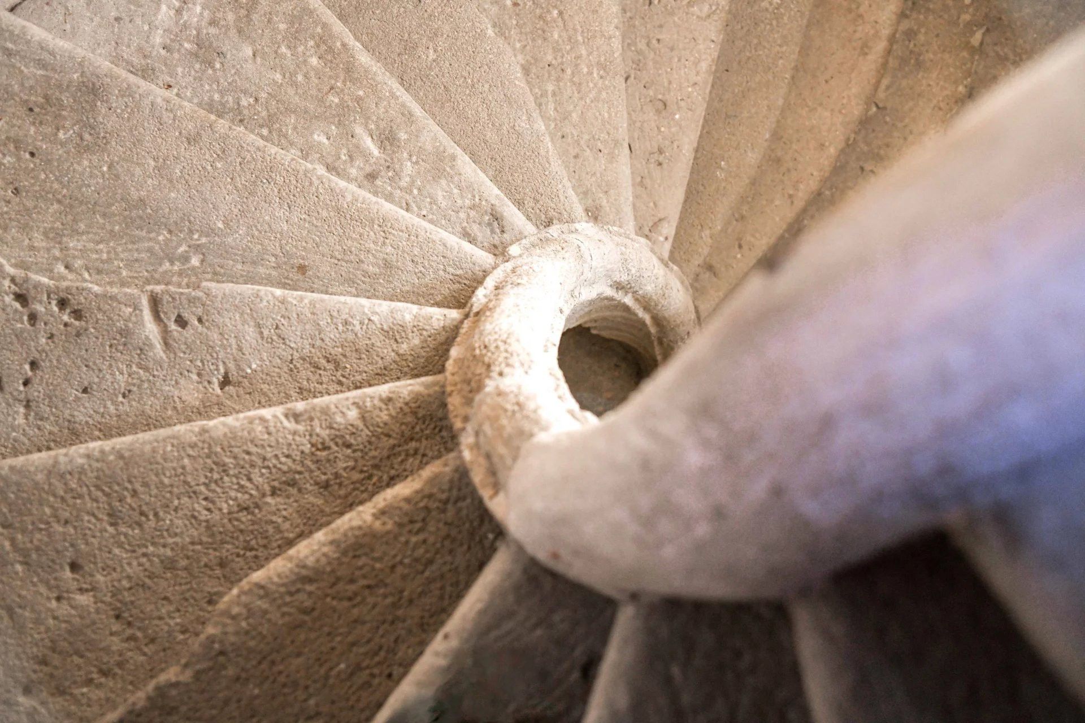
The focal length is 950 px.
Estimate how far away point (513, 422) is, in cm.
98.1
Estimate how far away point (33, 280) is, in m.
1.155
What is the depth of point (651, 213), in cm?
164.1
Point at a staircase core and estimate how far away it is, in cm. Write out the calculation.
Position in the image: (533, 330)
Endpoints: (459, 436), (646, 240)
Apparent size = √((646 - 459)² + (436 - 240)²) = 271 px
True size ≈ 36.0 cm
Depth = focal length · true size / apparent size = 950 · 36.0 / 271 = 126.2 cm
